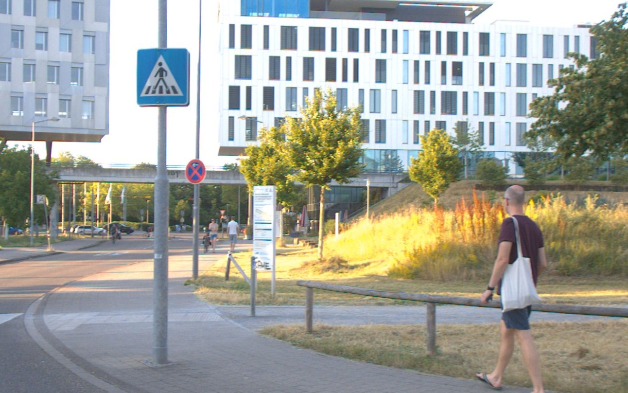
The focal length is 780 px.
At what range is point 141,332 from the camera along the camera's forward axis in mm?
11157

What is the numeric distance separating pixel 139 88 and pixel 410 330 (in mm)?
5164

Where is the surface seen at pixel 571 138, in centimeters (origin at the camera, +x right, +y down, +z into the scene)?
(309, -66, 958)

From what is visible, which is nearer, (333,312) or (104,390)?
(104,390)

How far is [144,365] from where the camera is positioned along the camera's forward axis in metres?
8.70

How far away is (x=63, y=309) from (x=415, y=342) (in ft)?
23.7

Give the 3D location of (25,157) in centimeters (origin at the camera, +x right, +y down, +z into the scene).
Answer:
(-2307, -295, 6195)

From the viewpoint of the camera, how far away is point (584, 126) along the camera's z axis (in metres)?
9.49

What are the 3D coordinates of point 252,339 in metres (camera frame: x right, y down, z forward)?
(-0.83, 1.84, 10.55)

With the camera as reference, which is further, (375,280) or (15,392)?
(375,280)

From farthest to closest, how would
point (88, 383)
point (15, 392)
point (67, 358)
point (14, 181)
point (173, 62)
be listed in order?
point (14, 181), point (67, 358), point (173, 62), point (88, 383), point (15, 392)

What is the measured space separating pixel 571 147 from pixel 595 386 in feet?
10.3

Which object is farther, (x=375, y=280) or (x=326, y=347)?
(x=375, y=280)

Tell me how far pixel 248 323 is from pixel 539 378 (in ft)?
20.3

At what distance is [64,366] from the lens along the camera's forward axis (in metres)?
8.61

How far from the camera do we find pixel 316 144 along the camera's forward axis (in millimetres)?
24014

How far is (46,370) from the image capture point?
8370 millimetres

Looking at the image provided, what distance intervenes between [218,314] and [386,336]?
3541 millimetres

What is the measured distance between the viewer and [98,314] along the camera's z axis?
530 inches

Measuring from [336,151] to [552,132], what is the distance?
1448 centimetres

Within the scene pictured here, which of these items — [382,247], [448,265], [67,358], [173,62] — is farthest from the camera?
[382,247]

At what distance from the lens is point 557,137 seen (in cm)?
969

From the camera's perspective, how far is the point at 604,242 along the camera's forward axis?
67.6ft
